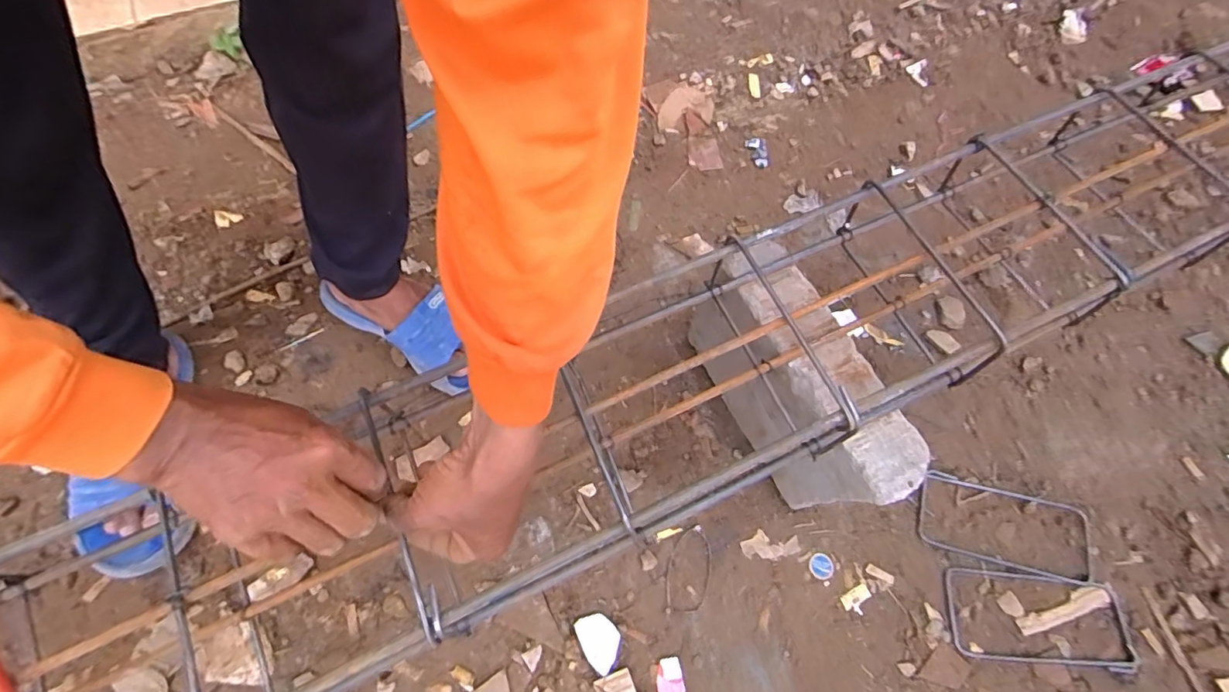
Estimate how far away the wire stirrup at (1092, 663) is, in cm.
62.3
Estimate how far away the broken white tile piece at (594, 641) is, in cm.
59.1
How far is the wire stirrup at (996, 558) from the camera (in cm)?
67.1
